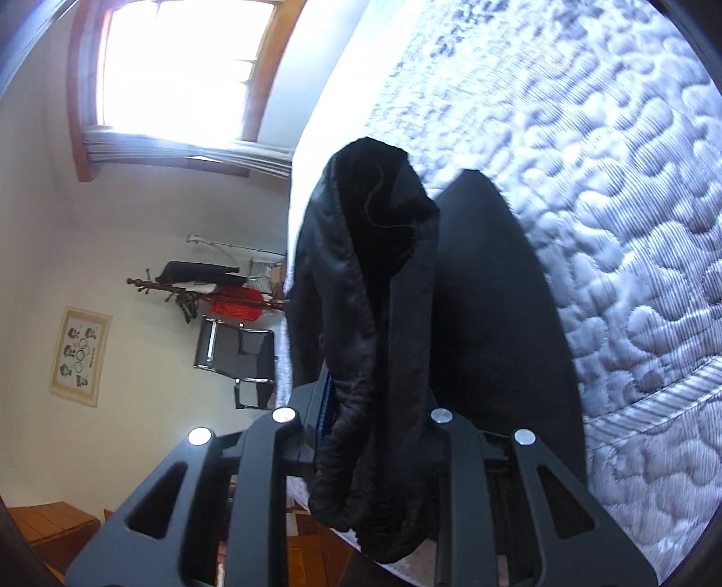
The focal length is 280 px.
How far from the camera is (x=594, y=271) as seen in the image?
0.108m

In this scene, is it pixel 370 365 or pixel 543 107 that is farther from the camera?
pixel 543 107

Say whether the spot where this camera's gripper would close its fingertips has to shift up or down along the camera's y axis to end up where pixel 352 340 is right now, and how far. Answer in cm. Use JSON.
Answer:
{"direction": "up", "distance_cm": 2.1}

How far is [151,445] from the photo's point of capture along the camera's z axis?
1800 millimetres

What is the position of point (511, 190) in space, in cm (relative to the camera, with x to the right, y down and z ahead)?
(10.8, -7.7, 16.7)

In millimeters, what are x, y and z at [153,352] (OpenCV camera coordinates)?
(-2017, 523, 2129)

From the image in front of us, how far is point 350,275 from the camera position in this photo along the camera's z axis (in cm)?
10.5

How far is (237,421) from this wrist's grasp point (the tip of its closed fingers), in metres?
2.683

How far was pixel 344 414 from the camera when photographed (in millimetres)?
91

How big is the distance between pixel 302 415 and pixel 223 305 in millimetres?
2571

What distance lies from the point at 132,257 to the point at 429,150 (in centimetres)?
326.0

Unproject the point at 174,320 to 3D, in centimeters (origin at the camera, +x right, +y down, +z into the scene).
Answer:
(-185.2, 21.2, 233.6)

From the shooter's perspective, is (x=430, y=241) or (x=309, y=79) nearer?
(x=430, y=241)

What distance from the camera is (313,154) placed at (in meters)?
1.027

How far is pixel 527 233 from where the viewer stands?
15.3cm

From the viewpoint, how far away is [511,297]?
136 millimetres

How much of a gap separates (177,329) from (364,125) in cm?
264.4

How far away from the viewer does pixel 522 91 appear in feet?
0.472

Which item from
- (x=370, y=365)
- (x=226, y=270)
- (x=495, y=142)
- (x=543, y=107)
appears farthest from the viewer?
(x=226, y=270)

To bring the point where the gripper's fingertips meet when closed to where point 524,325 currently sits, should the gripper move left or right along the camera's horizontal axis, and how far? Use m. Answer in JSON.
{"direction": "right", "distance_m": 0.085}

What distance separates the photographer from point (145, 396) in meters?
1.949

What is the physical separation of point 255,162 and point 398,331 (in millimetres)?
2300

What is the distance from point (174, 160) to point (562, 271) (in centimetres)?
295.9

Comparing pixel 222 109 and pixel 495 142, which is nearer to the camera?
pixel 495 142

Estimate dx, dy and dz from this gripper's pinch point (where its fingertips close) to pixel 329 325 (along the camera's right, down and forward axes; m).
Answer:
(-0.013, -0.026, -0.020)

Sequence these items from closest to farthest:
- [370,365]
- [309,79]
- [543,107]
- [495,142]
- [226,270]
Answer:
[370,365], [543,107], [495,142], [309,79], [226,270]

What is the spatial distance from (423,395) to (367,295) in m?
0.041
